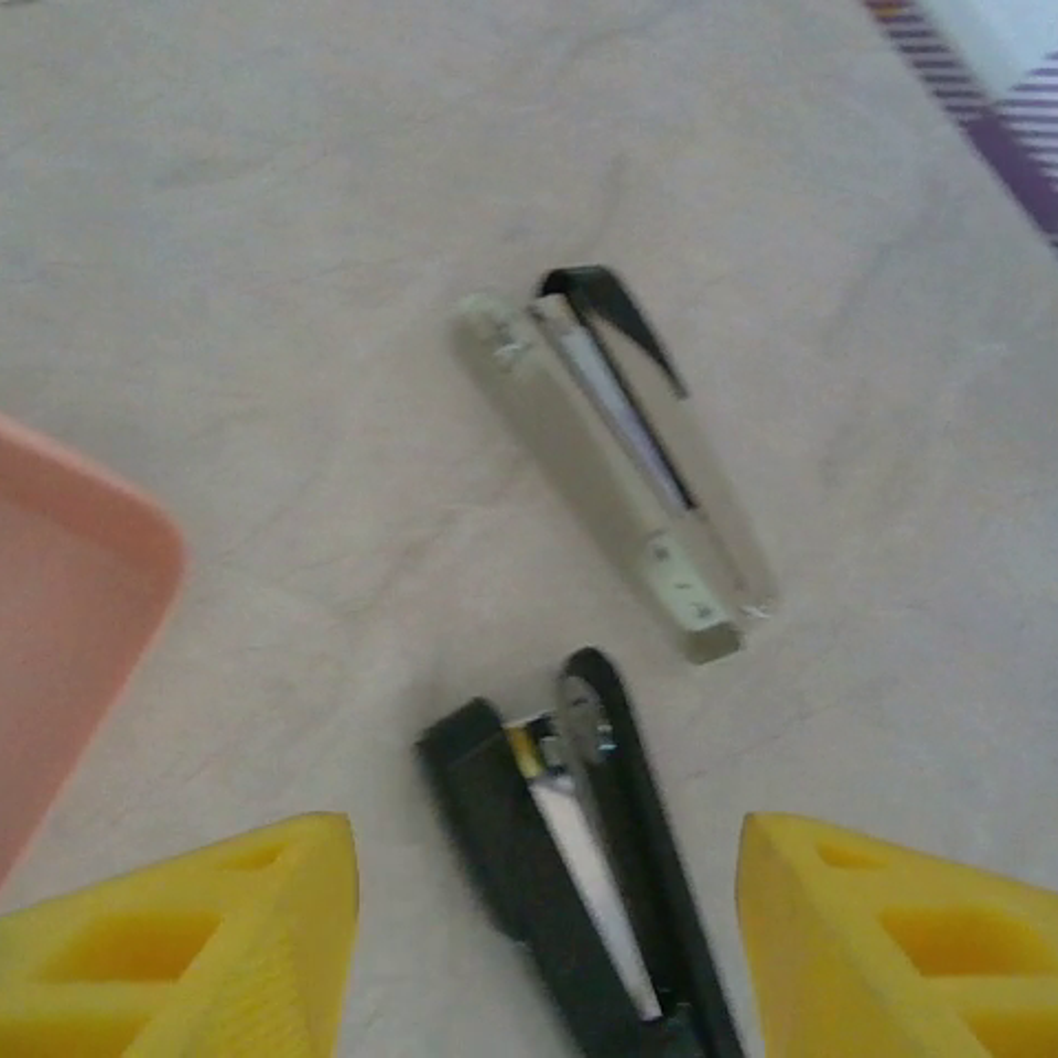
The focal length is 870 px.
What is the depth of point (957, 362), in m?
0.430
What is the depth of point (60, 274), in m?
0.271
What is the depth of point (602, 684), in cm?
26.3
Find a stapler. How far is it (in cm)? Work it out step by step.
Position in the image: (549, 803)
Opposite edges: (494, 921), (676, 847)
Size in the image = √((676 − 494)² + (921 − 847)²) = 196 px
Actual size ≈ 5.7 cm
Distance from the camera = focal length × actual size / size in the image = 870 × 5.7 / 196 = 25.3 cm
